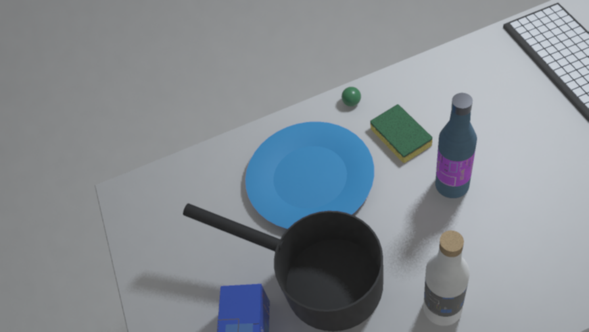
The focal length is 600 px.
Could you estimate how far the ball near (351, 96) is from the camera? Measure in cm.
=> 117.5 centimetres
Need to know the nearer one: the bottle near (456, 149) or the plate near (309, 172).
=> the bottle
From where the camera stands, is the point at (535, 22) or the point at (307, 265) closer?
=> the point at (307, 265)
